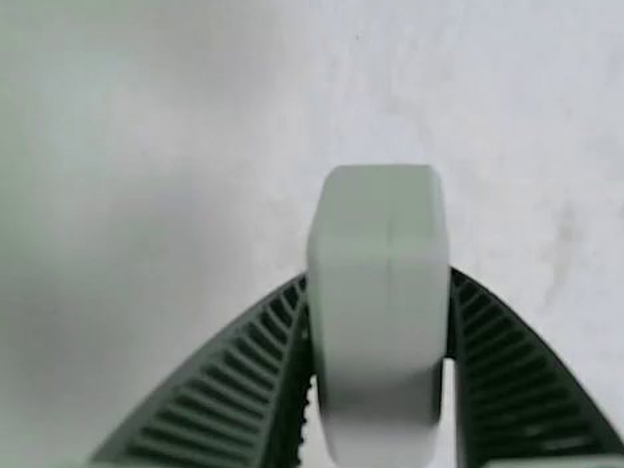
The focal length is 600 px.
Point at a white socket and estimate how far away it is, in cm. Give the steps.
Location: (377, 325)
Edges: (309, 319), (447, 319)
Size in pixels = 447 − 309 = 138 px
True size ≈ 2.3 cm
Depth = focal length × true size / size in pixels = 600 × 2.3 / 138 = 10.0 cm
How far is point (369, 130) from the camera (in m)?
0.181
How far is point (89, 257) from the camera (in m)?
0.203
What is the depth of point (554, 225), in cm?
19.5
